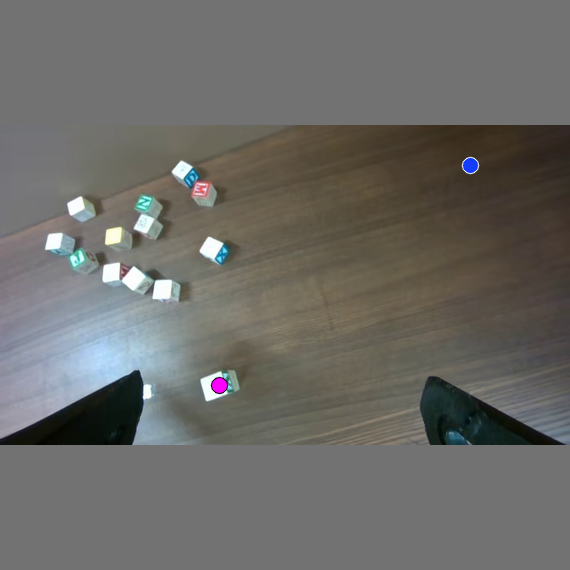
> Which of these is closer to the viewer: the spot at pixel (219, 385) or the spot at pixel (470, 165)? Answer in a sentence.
Of the spot at pixel (219, 385) and the spot at pixel (470, 165), the one in front from the camera's view is the spot at pixel (219, 385).
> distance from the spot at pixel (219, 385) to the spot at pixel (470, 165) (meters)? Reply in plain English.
Straight-line distance, the spot at pixel (219, 385) to the spot at pixel (470, 165): 0.514 m.
